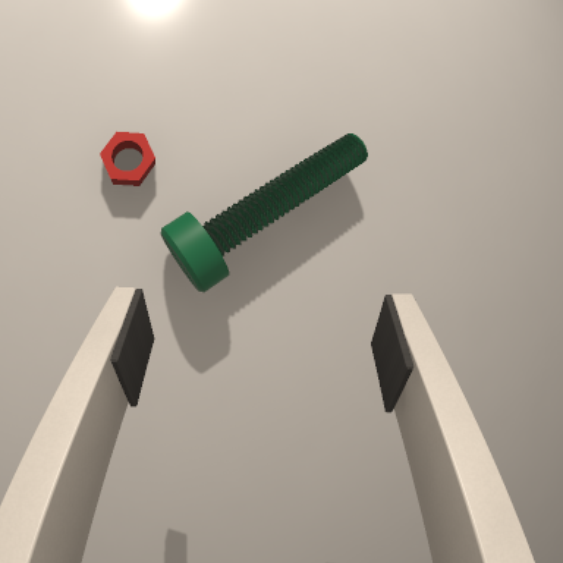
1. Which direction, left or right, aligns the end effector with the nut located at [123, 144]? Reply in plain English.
Should be left.
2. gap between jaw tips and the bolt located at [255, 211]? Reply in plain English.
About 83mm straight-line.
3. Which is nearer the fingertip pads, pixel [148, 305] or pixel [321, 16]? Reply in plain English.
Pixel [148, 305] is nearest.
